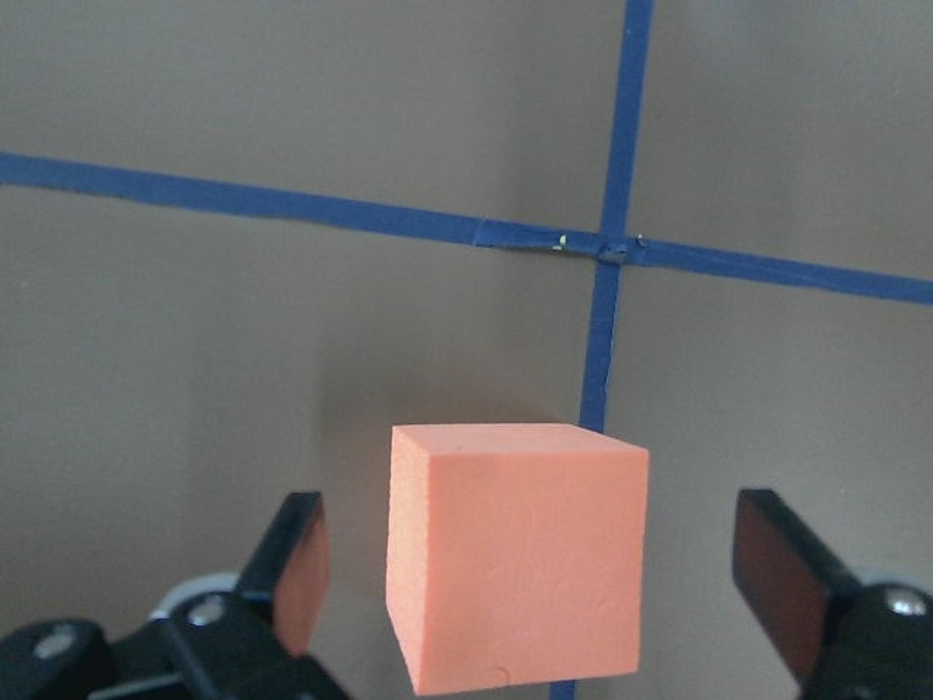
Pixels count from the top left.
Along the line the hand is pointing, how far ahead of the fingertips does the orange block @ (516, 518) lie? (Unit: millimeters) ~12mm
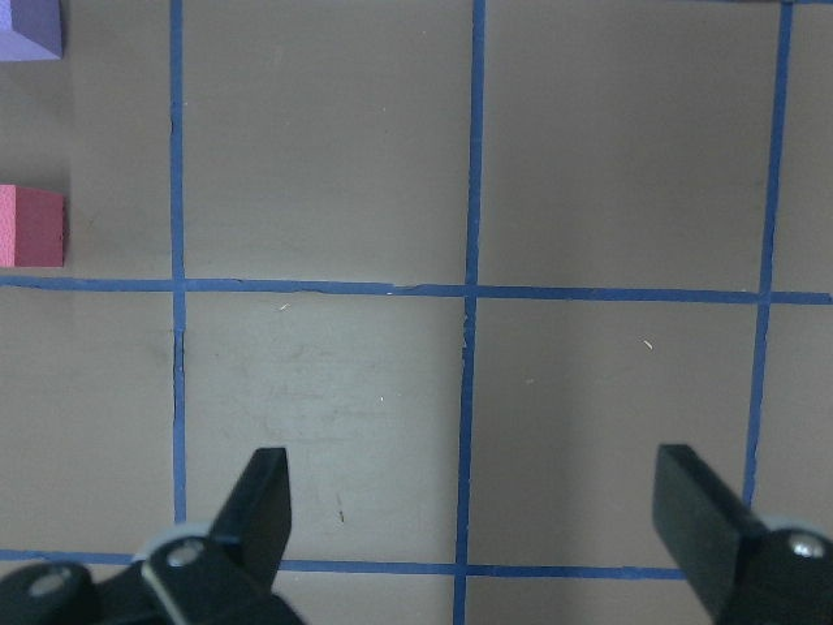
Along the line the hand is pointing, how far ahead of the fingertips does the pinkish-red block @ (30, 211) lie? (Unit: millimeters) ~308mm
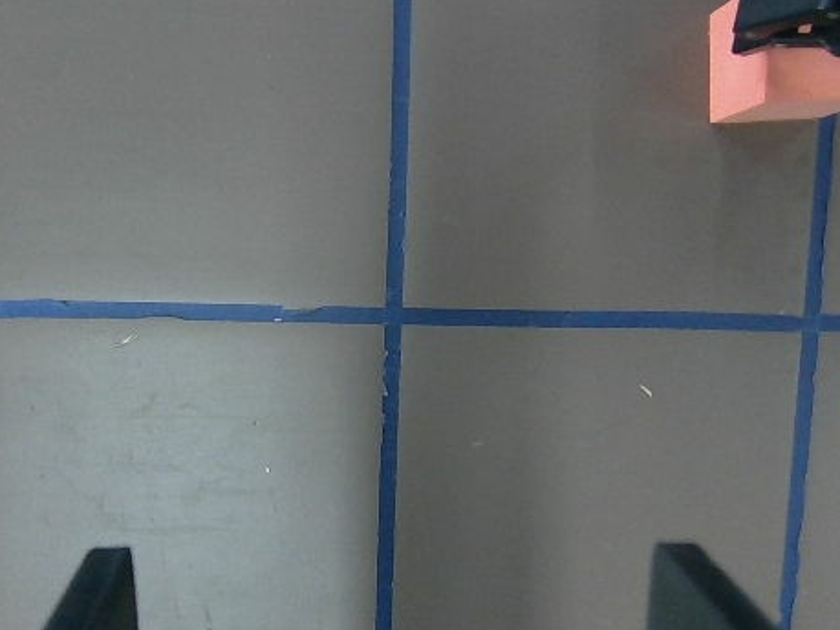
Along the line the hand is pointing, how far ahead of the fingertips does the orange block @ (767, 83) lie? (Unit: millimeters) ~292mm
